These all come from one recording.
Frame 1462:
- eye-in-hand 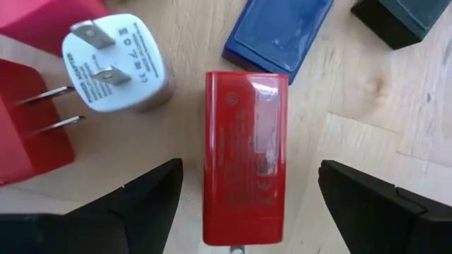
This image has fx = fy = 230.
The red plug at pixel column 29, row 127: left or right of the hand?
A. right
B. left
B

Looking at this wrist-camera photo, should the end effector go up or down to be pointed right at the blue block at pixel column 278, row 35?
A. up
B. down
A

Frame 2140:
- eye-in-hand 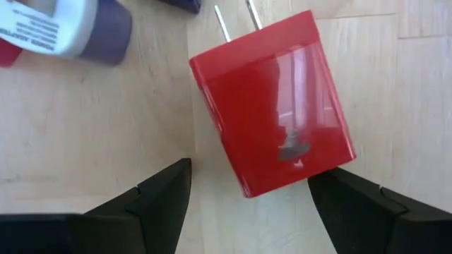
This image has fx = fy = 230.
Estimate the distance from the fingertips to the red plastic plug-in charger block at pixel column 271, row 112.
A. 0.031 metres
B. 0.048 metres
B

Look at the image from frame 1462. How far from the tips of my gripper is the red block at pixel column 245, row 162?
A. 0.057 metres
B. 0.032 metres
B

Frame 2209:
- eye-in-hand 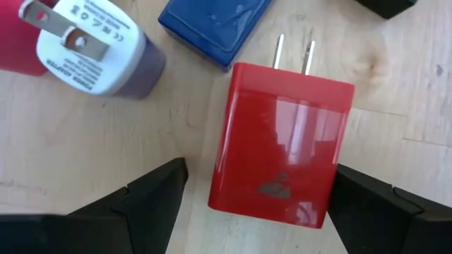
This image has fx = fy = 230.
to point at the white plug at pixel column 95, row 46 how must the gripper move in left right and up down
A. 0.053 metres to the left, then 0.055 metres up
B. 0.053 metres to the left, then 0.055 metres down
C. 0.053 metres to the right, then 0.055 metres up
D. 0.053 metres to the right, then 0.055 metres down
A

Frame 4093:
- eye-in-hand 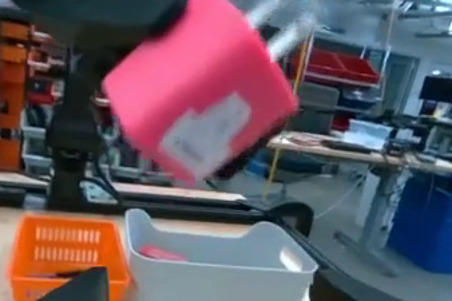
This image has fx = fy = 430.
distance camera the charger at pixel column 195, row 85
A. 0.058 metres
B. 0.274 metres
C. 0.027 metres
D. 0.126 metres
D

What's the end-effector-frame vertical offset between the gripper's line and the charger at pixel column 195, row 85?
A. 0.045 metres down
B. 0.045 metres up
B

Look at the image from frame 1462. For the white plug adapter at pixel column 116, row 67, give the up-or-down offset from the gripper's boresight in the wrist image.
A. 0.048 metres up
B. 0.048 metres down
A

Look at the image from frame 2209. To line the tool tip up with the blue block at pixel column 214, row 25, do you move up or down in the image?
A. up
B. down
A

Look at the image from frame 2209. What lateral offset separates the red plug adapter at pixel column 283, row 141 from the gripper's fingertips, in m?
0.010 metres to the right

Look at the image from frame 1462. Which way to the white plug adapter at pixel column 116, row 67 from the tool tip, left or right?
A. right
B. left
B

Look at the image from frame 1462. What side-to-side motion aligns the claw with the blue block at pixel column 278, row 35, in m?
0.012 metres to the right

